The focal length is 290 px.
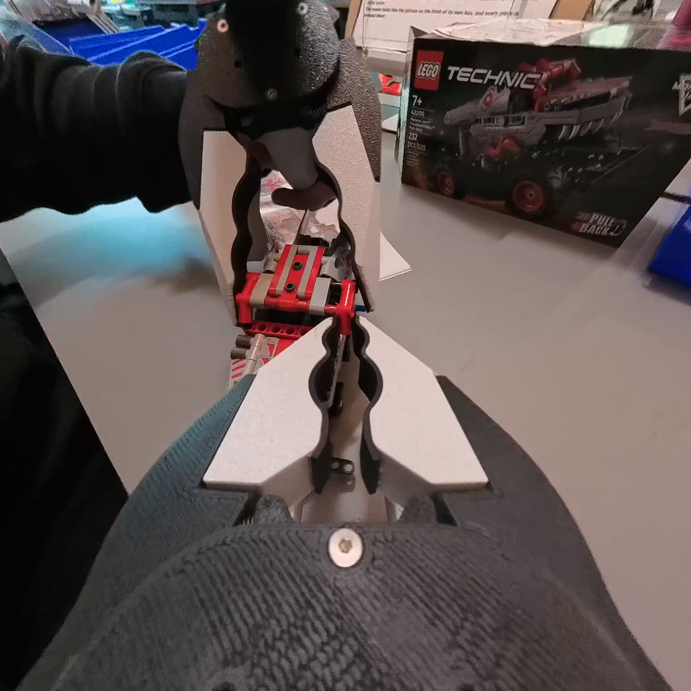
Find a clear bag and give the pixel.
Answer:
[278, 217]

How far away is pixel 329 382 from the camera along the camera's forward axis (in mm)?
111

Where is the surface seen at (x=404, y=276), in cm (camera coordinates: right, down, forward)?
(5.9, -6.9, 29.0)

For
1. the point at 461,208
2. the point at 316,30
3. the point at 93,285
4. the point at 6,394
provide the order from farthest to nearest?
the point at 461,208
the point at 93,285
the point at 6,394
the point at 316,30

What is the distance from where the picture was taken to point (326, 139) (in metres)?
0.148

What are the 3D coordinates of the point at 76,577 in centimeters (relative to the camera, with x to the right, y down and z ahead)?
(-19.8, 17.1, 21.4)

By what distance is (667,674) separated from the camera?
0.125m

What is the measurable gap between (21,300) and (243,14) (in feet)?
1.144

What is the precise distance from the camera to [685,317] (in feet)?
0.783

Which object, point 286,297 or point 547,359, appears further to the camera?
point 547,359

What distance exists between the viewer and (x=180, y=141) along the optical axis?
154 mm

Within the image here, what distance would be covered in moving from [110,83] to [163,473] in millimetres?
300

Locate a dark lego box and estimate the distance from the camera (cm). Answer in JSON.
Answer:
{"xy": [542, 138], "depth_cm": 27.8}

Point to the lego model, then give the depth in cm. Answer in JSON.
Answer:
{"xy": [295, 284], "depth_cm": 15.6}

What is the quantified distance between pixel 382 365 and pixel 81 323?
31.6cm

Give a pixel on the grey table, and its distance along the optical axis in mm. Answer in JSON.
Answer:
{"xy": [486, 336], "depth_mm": 240}

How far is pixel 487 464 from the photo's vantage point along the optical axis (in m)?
0.068

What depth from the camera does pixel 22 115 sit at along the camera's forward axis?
0.226 metres

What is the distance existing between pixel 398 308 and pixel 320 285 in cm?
12.5

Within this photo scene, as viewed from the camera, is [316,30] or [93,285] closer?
[316,30]

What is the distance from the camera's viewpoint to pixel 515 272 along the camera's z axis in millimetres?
284
